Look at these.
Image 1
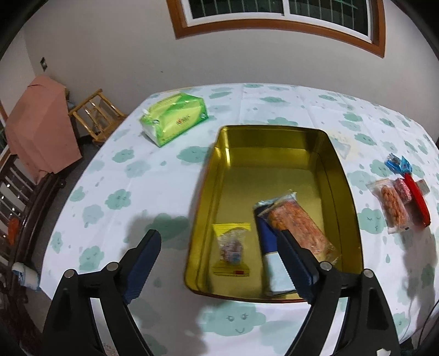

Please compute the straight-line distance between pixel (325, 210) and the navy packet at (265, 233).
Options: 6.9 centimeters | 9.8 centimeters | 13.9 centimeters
9.8 centimeters
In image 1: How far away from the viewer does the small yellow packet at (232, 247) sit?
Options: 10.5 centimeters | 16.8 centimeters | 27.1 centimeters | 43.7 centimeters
16.8 centimeters
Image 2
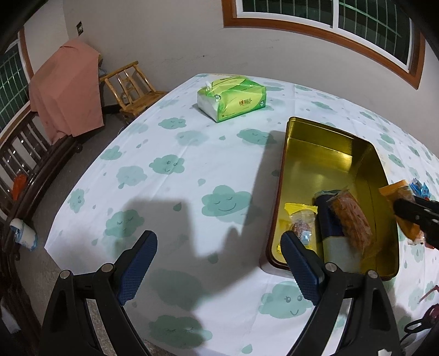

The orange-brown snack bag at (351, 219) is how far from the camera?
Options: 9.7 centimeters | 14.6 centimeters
14.6 centimeters
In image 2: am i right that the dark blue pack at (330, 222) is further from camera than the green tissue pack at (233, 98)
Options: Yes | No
No
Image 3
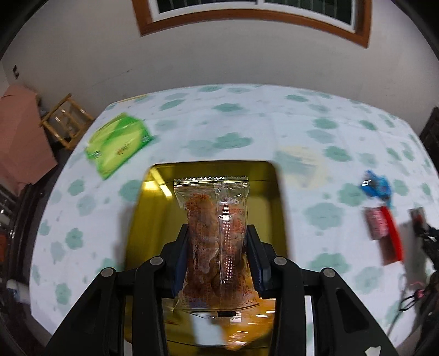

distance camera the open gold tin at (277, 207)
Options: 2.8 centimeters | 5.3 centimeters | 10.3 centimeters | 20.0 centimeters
20.0 centimeters
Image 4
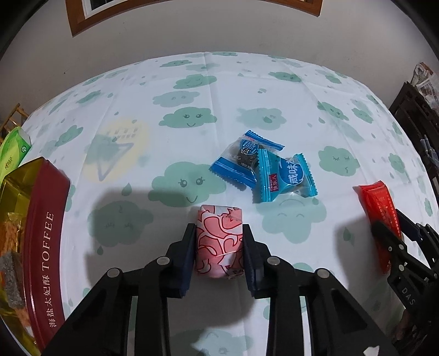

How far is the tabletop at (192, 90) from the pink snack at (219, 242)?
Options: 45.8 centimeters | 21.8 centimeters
21.8 centimeters
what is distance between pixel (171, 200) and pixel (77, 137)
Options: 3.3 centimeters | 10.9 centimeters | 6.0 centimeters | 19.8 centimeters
19.8 centimeters
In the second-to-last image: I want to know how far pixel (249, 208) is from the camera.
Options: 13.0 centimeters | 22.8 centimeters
22.8 centimeters
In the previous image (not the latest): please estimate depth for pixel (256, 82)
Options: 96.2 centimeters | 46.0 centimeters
96.2 centimeters
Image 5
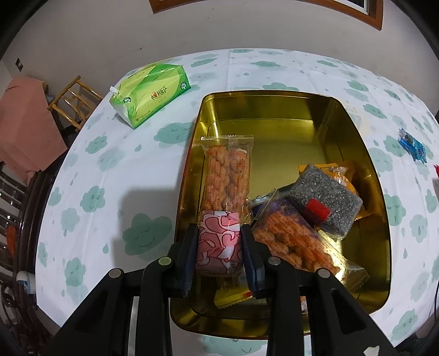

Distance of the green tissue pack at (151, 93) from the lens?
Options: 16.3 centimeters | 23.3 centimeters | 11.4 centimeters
23.3 centimeters
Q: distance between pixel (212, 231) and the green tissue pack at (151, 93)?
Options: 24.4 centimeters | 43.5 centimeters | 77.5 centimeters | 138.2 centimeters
24.4 centimeters
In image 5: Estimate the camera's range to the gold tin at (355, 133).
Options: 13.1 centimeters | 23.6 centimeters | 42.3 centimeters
13.1 centimeters
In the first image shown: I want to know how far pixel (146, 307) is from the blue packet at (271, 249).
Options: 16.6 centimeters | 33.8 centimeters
16.6 centimeters
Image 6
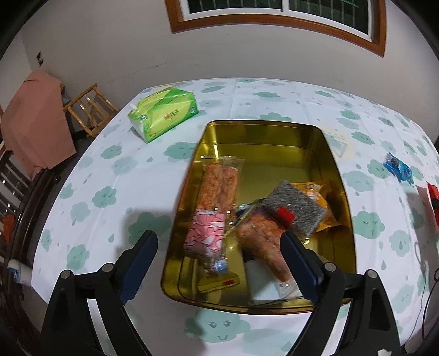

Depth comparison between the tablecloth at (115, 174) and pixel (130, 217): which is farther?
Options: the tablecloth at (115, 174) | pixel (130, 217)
the tablecloth at (115, 174)
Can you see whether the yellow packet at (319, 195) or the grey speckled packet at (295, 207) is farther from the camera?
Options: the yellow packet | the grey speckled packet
the yellow packet
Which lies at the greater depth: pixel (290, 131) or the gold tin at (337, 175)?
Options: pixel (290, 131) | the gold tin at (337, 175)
pixel (290, 131)
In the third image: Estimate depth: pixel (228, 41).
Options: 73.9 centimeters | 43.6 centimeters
73.9 centimeters
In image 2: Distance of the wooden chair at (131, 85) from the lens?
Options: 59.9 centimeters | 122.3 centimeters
122.3 centimeters
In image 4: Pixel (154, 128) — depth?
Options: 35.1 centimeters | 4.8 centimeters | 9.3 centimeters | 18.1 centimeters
18.1 centimeters
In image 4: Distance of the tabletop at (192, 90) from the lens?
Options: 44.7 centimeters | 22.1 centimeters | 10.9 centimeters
22.1 centimeters
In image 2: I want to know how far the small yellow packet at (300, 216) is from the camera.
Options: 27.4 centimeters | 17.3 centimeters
17.3 centimeters
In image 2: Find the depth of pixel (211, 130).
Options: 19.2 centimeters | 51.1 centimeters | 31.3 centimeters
31.3 centimeters
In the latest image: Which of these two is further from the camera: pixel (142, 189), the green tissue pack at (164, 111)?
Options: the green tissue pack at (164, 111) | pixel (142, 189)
the green tissue pack at (164, 111)
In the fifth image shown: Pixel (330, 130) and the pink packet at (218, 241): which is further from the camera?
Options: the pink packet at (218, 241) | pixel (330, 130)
pixel (330, 130)
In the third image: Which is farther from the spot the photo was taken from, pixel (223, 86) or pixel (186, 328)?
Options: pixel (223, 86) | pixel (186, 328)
pixel (223, 86)
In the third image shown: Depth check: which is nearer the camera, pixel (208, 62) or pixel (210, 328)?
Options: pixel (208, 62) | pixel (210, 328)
pixel (210, 328)
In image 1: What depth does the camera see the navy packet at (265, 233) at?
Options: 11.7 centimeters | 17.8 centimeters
17.8 centimeters
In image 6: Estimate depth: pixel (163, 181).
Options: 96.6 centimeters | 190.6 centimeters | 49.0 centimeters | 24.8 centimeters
24.8 centimeters
